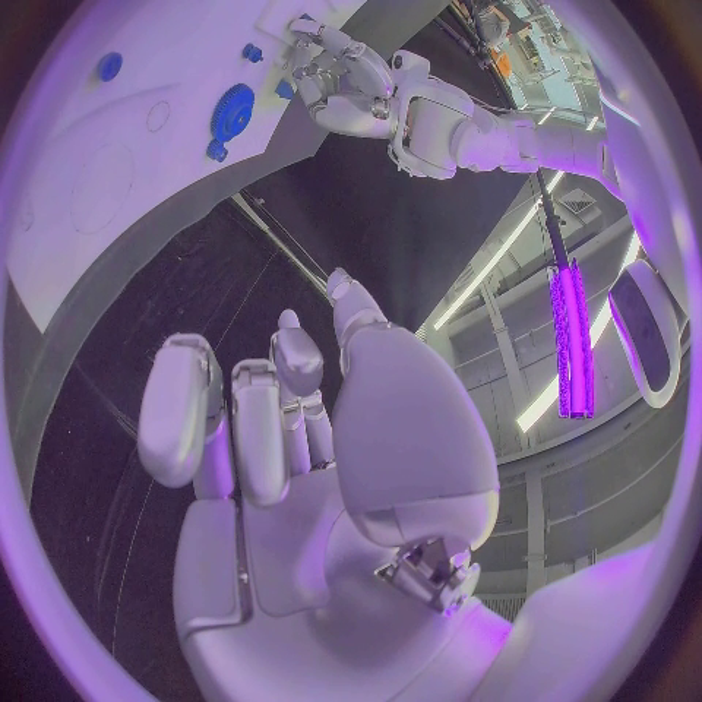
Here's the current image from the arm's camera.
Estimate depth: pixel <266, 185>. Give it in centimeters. About 87.5 centimeters
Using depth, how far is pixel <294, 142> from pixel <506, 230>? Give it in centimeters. About 341.1 centimeters
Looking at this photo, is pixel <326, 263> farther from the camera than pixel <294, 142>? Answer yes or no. Yes
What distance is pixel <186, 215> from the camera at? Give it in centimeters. About 20.5 centimeters
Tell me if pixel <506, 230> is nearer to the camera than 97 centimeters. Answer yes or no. No
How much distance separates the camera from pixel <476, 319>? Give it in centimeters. About 241.2 centimeters
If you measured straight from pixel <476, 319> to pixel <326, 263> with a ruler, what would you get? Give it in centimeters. About 232.6 centimeters
